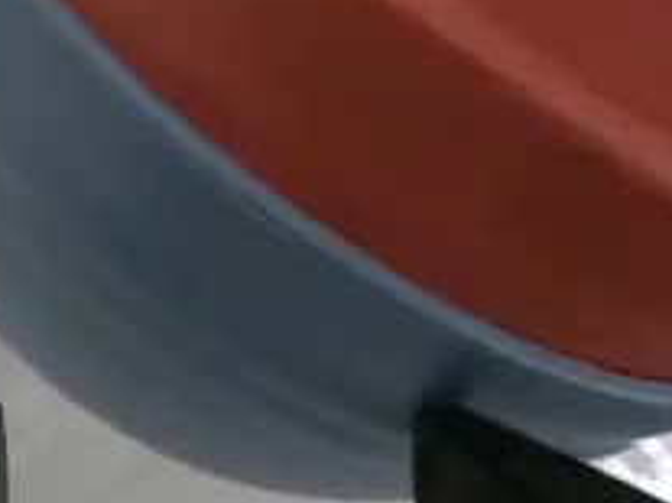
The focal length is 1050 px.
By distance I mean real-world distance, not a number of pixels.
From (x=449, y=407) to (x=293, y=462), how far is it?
0.022m

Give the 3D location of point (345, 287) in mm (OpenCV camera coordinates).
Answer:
(0, 3, 101)

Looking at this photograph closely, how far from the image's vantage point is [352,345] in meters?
0.107

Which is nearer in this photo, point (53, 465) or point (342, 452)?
point (342, 452)

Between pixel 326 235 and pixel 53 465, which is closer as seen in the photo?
pixel 326 235

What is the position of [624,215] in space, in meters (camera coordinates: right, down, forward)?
(0.024, -0.003, 0.096)

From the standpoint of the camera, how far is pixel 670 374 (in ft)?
0.378

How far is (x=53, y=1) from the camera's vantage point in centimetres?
9.4

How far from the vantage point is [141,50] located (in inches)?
3.69

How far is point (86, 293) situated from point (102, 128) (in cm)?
2.1

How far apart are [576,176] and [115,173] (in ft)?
0.134

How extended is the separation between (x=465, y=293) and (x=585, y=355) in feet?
0.050

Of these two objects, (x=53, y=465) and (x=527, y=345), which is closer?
(x=527, y=345)

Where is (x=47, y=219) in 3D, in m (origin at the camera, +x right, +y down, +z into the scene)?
(-0.030, -0.003, 0.105)

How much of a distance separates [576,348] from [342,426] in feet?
0.083

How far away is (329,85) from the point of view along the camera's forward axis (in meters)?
0.091

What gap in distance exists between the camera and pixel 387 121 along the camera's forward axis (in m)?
0.092

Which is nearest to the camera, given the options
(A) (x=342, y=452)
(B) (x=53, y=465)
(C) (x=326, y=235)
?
(C) (x=326, y=235)

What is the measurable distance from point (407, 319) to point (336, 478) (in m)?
0.031

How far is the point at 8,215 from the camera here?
0.108 m

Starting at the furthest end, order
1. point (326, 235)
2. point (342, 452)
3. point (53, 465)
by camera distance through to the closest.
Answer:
point (53, 465) > point (342, 452) > point (326, 235)

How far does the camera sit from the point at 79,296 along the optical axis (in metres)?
0.110

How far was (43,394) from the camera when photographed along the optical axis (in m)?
0.287
